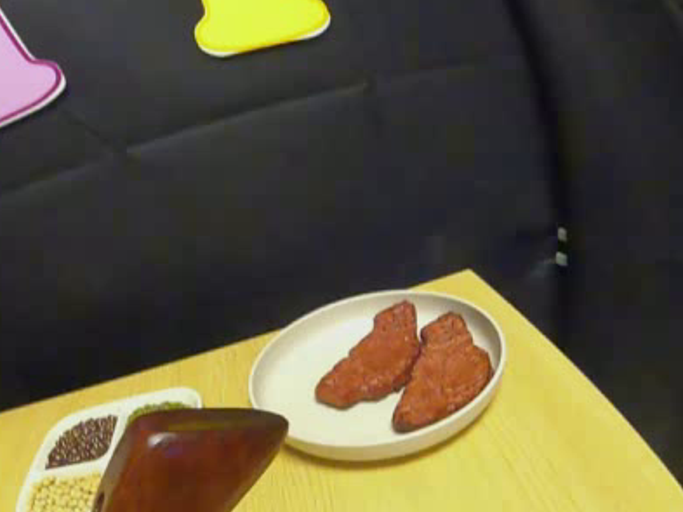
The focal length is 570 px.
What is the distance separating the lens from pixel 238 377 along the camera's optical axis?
1.575 ft

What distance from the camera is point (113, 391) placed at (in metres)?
0.50

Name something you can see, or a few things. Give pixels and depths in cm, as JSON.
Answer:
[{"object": "wooden spoon", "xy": [171, 507], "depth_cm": 8.2}]

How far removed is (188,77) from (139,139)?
98 mm

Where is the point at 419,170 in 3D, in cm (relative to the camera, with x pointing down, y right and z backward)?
(-12.1, 10.4, -69.7)

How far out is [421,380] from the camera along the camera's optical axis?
0.39 m

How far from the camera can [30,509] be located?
0.33m

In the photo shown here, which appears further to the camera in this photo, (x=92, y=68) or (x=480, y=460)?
(x=92, y=68)

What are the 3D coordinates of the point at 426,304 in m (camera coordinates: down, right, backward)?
(0.045, 0.076, -0.488)

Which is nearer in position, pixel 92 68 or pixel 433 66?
pixel 92 68

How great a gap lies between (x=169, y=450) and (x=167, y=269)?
0.57m

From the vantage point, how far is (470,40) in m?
0.68

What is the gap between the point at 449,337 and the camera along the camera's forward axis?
433 mm

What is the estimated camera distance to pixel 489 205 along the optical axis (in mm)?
748

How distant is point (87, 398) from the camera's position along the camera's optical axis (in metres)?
0.49

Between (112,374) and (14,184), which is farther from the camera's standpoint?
(112,374)

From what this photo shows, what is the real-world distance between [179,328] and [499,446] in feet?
1.45

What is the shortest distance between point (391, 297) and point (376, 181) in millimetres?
227
